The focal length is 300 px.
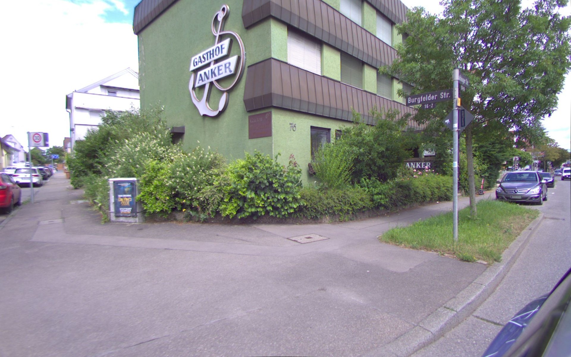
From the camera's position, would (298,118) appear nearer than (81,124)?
Yes

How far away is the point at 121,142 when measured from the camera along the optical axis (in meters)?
8.60

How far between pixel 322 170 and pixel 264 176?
6.95ft

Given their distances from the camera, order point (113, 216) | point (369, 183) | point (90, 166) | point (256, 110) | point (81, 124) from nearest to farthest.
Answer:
1. point (113, 216)
2. point (369, 183)
3. point (256, 110)
4. point (90, 166)
5. point (81, 124)

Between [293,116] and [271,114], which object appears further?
[293,116]

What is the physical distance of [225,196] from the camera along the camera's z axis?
24.0ft

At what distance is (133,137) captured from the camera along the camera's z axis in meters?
9.13

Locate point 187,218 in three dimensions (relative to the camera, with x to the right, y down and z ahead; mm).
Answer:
(-2470, 1088, 7759)

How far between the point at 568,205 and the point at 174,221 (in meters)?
15.9

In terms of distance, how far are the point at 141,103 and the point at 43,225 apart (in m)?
11.2

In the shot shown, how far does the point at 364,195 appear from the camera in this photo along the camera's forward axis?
8827 millimetres

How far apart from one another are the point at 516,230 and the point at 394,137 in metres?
4.33

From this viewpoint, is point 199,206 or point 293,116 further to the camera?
point 293,116

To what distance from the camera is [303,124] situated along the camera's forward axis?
35.7 ft

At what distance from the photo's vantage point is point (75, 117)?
24.1 meters

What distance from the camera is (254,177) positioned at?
7218 mm

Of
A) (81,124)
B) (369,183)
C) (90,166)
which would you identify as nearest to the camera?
(369,183)

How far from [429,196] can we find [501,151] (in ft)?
45.9

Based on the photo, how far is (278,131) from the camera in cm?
997

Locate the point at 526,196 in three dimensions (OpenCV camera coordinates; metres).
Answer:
(11.52, 0.97, 13.87)

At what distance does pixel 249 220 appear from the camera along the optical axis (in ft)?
25.3

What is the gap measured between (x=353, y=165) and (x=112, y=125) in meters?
11.7

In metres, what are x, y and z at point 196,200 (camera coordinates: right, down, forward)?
(-2.15, 0.61, 7.43)
